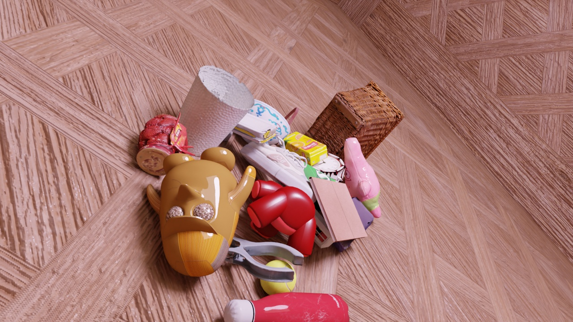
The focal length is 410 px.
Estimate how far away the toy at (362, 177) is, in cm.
115.8
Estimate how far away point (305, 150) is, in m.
1.081
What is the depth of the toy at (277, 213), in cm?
83.1
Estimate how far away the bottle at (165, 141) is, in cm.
79.4
